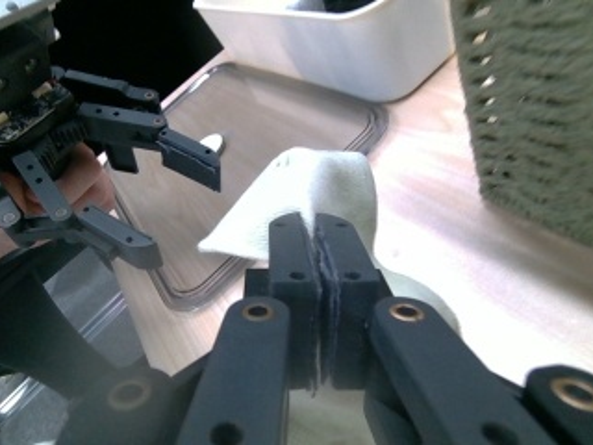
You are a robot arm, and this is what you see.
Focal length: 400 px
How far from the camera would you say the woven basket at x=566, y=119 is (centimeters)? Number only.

14.3

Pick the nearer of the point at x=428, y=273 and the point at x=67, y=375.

point at x=428, y=273

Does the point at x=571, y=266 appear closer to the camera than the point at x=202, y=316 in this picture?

Yes.

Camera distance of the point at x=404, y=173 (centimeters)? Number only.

25.1

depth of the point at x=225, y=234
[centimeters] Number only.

14.2

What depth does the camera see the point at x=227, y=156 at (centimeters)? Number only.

35.3

